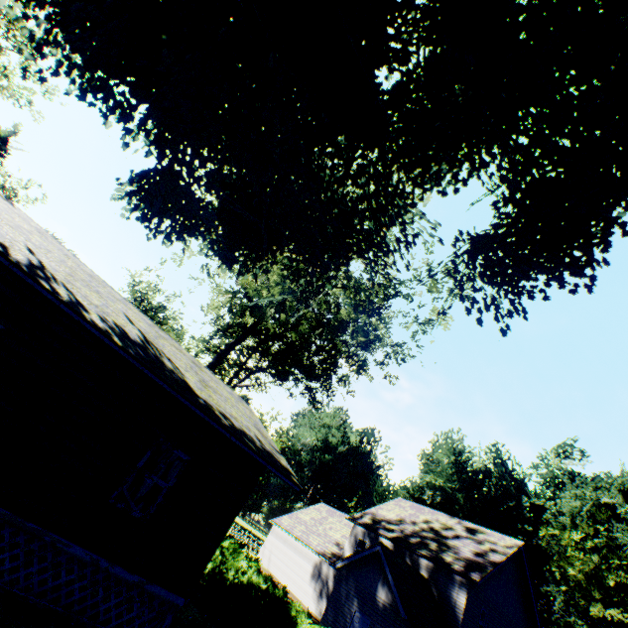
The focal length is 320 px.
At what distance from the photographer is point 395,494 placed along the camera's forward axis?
58143 millimetres

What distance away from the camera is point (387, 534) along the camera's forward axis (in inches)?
986

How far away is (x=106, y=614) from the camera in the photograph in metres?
7.50

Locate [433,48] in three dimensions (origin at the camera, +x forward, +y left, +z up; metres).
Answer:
(10.25, -3.86, 8.63)

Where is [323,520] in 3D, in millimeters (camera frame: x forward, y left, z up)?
(33631, -1053, -21761)

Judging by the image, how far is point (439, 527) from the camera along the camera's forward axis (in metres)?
26.0

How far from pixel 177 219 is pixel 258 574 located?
43.8 feet

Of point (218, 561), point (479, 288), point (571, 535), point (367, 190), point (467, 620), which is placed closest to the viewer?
point (479, 288)

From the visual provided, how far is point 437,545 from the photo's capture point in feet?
76.5

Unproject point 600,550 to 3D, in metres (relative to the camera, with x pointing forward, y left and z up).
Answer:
(44.48, -40.14, -32.98)

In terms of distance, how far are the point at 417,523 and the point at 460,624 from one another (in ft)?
26.6

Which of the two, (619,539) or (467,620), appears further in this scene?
(619,539)

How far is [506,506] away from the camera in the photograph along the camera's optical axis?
5652cm

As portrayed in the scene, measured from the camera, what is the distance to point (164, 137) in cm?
613

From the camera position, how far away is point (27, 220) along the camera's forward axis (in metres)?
10.2

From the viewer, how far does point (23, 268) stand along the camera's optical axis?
5.89 m

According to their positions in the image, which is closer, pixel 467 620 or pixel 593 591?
pixel 467 620

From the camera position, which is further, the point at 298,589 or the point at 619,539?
the point at 619,539

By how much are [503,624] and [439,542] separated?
553 cm

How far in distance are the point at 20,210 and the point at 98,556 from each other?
10942 millimetres

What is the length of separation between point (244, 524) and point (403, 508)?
2046 inches

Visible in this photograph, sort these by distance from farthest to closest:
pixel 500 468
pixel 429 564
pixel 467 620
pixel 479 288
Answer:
pixel 500 468, pixel 429 564, pixel 467 620, pixel 479 288

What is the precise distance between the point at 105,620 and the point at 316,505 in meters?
34.3
